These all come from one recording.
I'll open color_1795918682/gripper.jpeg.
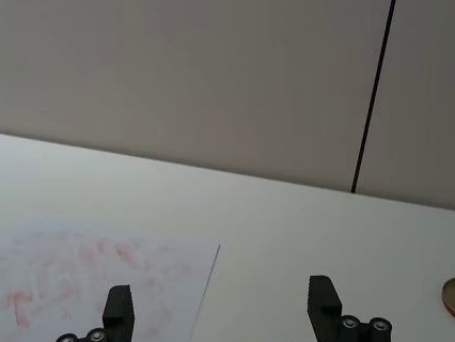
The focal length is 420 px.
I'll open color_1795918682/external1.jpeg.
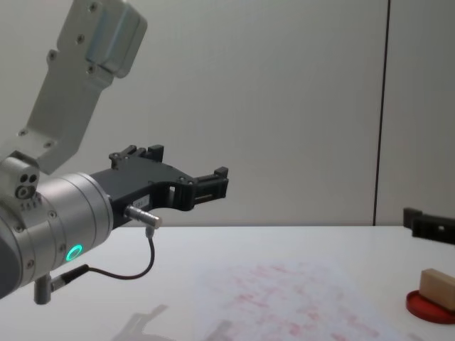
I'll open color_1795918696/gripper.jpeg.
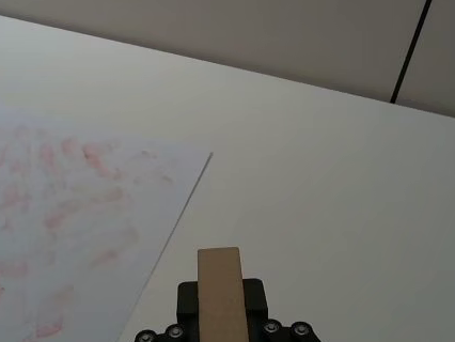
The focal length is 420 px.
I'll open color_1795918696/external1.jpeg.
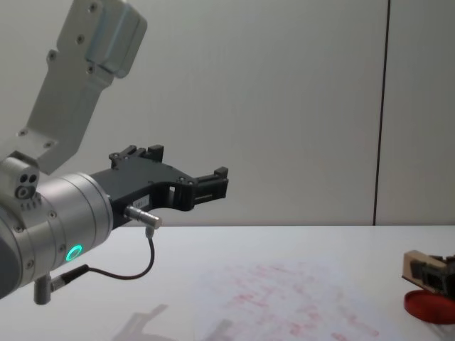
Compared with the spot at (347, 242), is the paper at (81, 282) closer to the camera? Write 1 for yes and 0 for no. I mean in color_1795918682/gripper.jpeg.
1
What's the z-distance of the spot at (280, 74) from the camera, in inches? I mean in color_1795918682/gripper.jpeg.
19 in
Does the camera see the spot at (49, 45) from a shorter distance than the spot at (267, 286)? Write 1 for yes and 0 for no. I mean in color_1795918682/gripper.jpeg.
0
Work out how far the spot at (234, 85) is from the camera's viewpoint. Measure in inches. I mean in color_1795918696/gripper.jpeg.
16 in
